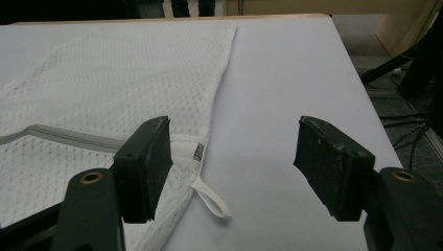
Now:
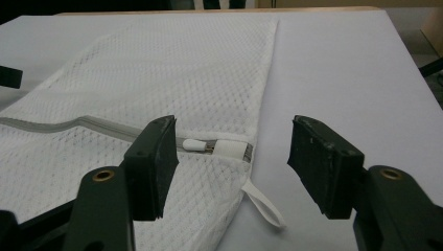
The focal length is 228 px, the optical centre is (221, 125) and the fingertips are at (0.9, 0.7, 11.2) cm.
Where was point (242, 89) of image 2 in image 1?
[196, 91]
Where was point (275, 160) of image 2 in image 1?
[225, 158]
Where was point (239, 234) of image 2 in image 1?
[188, 229]
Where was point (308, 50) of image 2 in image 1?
[262, 55]
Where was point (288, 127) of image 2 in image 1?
[240, 127]
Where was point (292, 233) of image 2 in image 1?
[237, 224]
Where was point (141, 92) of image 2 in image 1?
[97, 99]
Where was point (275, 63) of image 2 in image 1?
[230, 67]
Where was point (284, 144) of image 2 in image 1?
[234, 143]
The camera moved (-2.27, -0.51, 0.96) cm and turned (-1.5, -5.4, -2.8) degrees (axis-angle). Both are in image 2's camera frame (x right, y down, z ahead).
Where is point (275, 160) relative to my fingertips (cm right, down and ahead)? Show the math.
In image 1: (225, 158)
Lens distortion: small
With the camera's turn undone = (225, 158) rotated by (1.5, 5.4, 2.8) degrees = (245, 153)
Disparity in x = 245 - 275 = -30 px
Pixels from centre = 245 - 221 = 24 px
Depth = (focal length * move right - pixels from centre * move ahead) / disparity = (228 * (-2.27) - 24 * 0.96) / (-30) = (-517.56 - 23.04) / (-30) = -540.6 / (-30) = 18.0 cm
Right of the camera = (x - centre x) * depth / focal length = (275 - 221) * 18.0 / 228 = 4.3 cm
Down from the camera = (y - centre y) * depth / focal length = (160 - 125) * 18.0 / 228 = 2.8 cm
Offset = (right, down, depth) - fingertips = (4.3, 2.8, 18.0) - (0.9, 0.7, 11.2) = (3.4, 2.1, 6.8) cm
Is that point where the fingertips would close? no
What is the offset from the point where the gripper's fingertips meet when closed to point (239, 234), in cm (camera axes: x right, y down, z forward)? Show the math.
In image 1: (188, 229)
Lens distortion: small
With the camera's turn undone = (188, 229) rotated by (1.5, 5.4, 2.8) degrees = (205, 220)
Disparity in x = 205 - 239 = -34 px
Pixels from centre = 205 - 221 = -16 px
Depth = (focal length * move right - pixels from centre * move ahead) / disparity = (228 * (-2.27) - (-16) * 0.96) / (-34) = (-517.56 - (-15.36)) / (-34) = -502.2 / (-34) = 14.8 cm
Right of the camera = (x - centre x) * depth / focal length = (239 - 221) * 14.8 / 228 = 1.2 cm
Down from the camera = (y - centre y) * depth / focal length = (234 - 125) * 14.8 / 228 = 7.1 cm
Offset = (right, down, depth) - fingertips = (1.2, 7.1, 14.8) - (0.9, 0.7, 11.2) = (0.3, 6.4, 3.6) cm
Is that point where the fingertips would close? no
